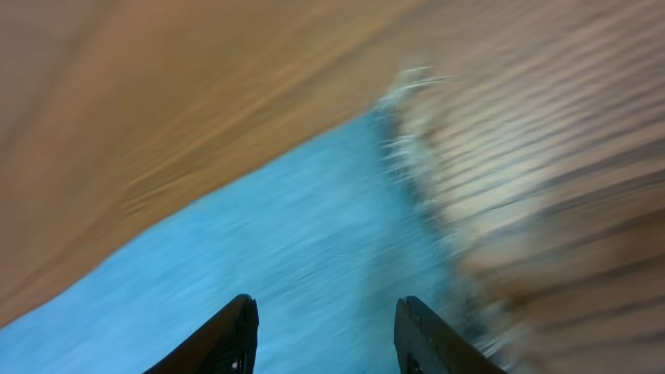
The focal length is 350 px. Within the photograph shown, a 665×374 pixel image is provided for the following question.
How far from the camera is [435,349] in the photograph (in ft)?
0.214

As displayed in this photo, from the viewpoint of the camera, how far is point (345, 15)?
6.39 inches

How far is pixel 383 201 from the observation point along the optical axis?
151mm

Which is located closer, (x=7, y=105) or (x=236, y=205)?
(x=236, y=205)

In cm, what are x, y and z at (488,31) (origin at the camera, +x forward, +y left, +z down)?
(13.0, -5.8, -5.8)

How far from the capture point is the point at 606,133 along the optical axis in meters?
0.111

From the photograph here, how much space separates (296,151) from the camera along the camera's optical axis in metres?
0.176

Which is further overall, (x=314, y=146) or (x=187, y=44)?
(x=187, y=44)

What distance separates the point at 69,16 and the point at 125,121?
0.347ft

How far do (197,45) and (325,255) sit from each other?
157 mm

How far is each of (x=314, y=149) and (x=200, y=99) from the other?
0.307ft

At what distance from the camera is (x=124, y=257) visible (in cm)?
25.8

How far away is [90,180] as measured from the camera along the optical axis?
289mm

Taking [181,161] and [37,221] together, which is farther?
[37,221]

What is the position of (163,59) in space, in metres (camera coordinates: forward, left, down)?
(0.237, 0.116, -0.088)

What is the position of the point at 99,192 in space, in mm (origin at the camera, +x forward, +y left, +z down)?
(280, 190, 4)

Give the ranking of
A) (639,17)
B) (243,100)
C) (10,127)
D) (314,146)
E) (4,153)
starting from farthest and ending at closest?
(4,153) > (10,127) > (243,100) > (314,146) > (639,17)

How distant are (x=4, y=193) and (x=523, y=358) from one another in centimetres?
52.8

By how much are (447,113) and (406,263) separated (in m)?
0.062

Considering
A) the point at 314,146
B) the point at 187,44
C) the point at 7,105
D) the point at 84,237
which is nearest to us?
the point at 314,146

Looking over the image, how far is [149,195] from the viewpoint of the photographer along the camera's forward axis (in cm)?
24.2

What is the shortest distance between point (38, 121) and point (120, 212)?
0.610 feet

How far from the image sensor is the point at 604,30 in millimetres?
112
